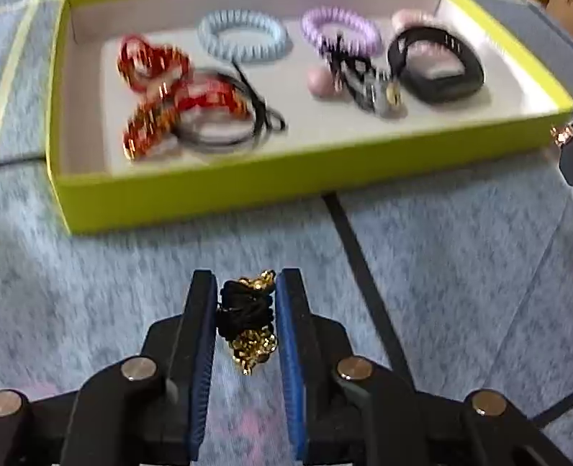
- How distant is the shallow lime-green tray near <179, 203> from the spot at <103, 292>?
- I'd say 0.045 meters.
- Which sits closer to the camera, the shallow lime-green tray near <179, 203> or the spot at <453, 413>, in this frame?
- It looks like the spot at <453, 413> is nearer.
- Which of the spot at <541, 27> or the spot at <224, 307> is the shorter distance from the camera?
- It looks like the spot at <224, 307> is nearer.
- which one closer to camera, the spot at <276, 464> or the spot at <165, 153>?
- The spot at <276, 464> sits closer.
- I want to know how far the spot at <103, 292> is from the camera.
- Looks like 0.153 meters.
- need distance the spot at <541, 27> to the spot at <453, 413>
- Looks like 0.415 meters.
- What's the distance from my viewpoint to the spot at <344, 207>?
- Estimated at 0.192 meters.
